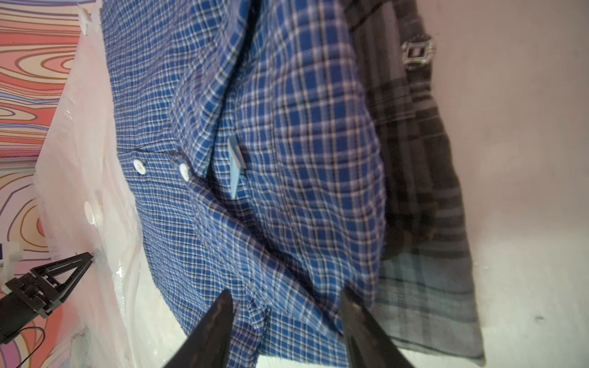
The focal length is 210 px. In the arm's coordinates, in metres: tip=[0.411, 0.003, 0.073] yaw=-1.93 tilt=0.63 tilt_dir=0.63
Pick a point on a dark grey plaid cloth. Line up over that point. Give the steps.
Dark grey plaid cloth: pixel (424, 190)
Going straight down, the gripper lands at: (301, 287)
Offset right in the picture ≈ 0.049 m
Offset up in the picture ≈ 0.047 m
Picture right, in the arm's axes = (cos(yaw), sin(yaw)) = (cos(-1.93), sin(-1.93)) = (-0.352, -0.936)
Picture up, in the arm's axes = (-sin(yaw), cos(yaw)) = (0.936, -0.352)
Move = offset right * picture right + offset up * picture up = 0.049 * (-0.352, -0.936) + 0.047 * (0.936, -0.352) = (0.027, -0.062) m
New position = tip + move = (0.411, 0.003) + (0.027, -0.062) = (0.438, -0.059) m
Length of the move = sqrt(0.027^2 + (-0.062)^2) = 0.068 m
Lined up to begin with (within 0.02 m)? 0.068 >= 0.02, so no
